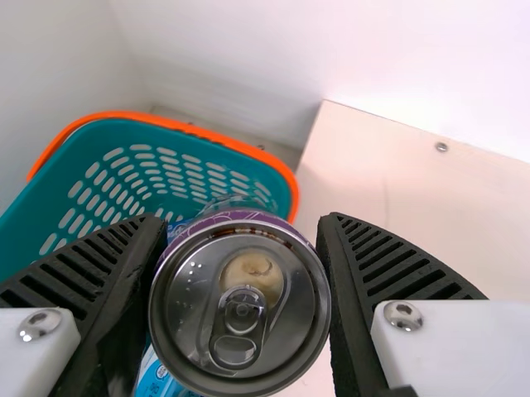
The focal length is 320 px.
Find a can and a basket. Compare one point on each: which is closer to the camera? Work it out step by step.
Can: pixel (240, 298), depth: about 9.4 cm
Basket: pixel (126, 165), depth: about 43.3 cm
Comparison: 9.4 < 43.3
Closer to the camera: can
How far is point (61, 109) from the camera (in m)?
0.43
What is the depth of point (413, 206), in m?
0.39
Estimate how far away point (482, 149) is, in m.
0.43
